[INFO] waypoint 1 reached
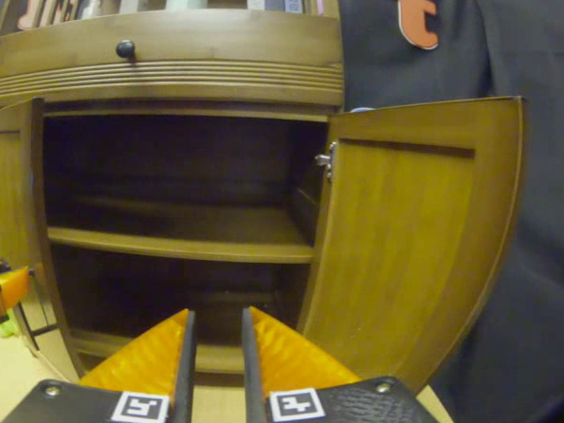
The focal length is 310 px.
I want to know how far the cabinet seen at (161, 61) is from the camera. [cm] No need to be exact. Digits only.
9

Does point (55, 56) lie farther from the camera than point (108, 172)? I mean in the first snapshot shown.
Nope.

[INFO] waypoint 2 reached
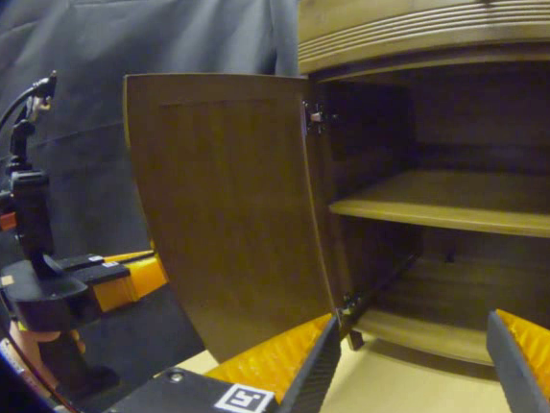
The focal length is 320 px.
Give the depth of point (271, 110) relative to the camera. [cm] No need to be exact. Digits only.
12

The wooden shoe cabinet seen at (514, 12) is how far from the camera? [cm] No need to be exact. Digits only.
5

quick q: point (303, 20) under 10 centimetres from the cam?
Nope.

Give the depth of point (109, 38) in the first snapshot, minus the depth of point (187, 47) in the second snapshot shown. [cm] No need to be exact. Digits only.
-16

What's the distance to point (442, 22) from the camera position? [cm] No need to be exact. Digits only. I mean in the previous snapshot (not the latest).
23

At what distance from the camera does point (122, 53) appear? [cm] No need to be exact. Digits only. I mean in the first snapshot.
8

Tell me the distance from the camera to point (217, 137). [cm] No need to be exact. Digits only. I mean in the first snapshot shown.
20

